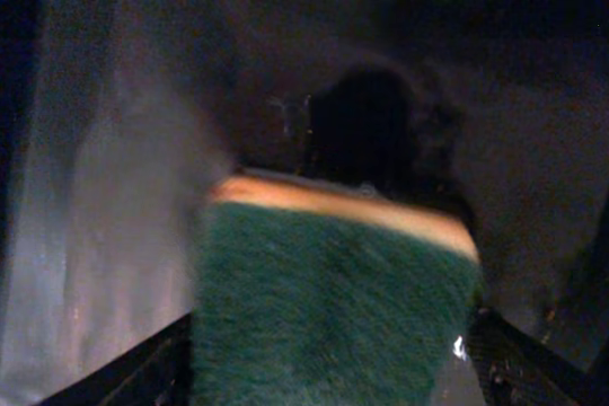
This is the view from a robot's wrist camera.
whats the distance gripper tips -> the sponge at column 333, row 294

2.1 cm

